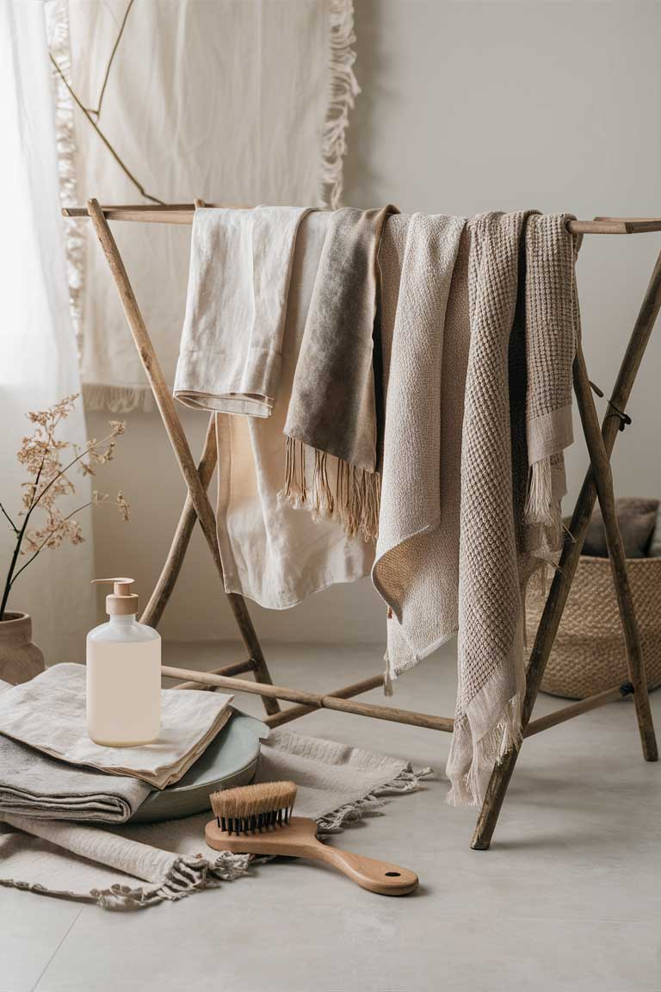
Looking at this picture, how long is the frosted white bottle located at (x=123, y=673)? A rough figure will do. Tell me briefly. 0.2 m.
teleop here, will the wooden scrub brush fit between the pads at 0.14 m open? Yes
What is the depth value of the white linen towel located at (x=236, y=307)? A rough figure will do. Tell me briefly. 1.9 m or so.
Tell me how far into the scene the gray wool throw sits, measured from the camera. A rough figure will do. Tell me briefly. 1.8 m.
